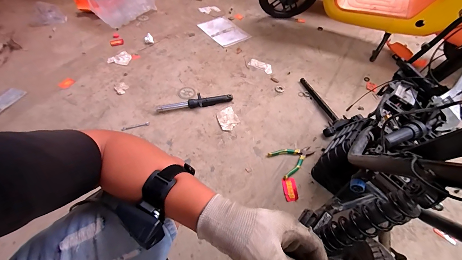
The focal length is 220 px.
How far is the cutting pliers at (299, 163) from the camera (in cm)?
94.3
